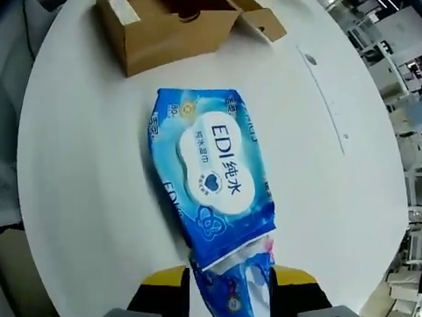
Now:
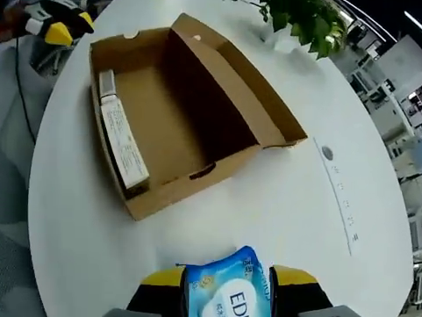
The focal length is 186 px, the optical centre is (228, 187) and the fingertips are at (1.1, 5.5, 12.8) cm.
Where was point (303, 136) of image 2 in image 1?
[283, 32]
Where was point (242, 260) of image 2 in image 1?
[225, 97]
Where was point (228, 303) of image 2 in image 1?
[210, 133]
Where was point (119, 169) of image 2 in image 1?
[115, 12]
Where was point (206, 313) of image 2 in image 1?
[184, 140]
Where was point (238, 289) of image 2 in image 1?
[220, 121]
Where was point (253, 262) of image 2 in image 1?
[236, 100]
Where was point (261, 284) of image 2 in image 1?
[245, 122]
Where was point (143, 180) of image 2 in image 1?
[135, 21]
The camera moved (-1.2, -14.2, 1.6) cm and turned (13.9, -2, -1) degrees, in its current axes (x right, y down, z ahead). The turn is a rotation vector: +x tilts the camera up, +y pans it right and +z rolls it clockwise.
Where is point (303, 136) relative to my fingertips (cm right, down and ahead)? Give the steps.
Same point in image 1: (283, 32)
Lens distortion: too large to triangulate
Depth ≈ 31.1 cm
Right of the camera ≈ 13.8 cm
Down from the camera ≈ -9.4 cm
Offset = (right, down, depth) - fingertips = (13.8, -9.4, 31.1) - (1.1, 5.5, 12.8) = (12.7, -14.9, 18.3) cm
Between the fingers? no
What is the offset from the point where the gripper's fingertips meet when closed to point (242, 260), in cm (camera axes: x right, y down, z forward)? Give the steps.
Same point in image 1: (225, 97)
Lens distortion: too large to triangulate
Depth ≈ 20.7 cm
Right of the camera ≈ 1.6 cm
Down from the camera ≈ 8.6 cm
Offset = (right, down, depth) - fingertips = (1.6, 8.6, 20.7) - (1.1, 5.5, 12.8) = (0.5, 3.1, 7.9) cm
Between the fingers? no
